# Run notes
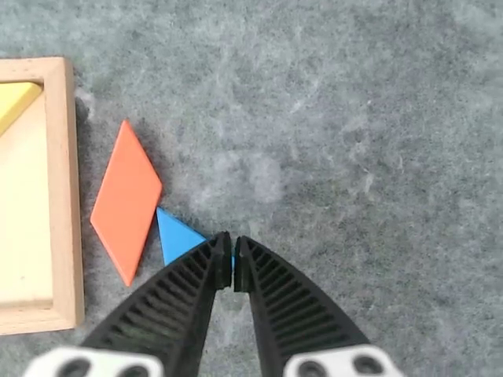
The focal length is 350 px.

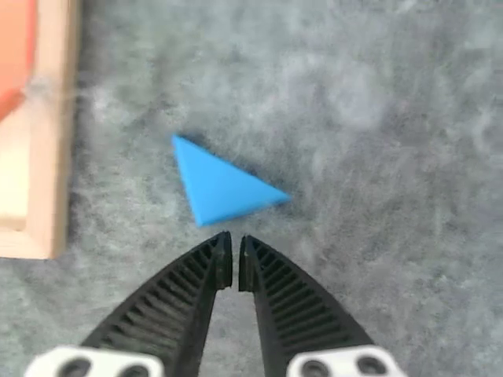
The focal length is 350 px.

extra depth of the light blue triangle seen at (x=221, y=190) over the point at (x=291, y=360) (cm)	4.6
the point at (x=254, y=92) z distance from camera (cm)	12.8
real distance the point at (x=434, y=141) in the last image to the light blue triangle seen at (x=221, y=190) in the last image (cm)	8.2
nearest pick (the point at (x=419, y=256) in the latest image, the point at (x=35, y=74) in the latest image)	point at (x=35, y=74) in the latest image
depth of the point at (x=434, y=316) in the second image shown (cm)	14.2
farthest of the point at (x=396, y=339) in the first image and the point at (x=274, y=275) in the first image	point at (x=396, y=339) in the first image
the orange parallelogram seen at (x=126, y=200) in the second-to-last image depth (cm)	16.1
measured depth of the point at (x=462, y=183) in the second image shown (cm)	13.6
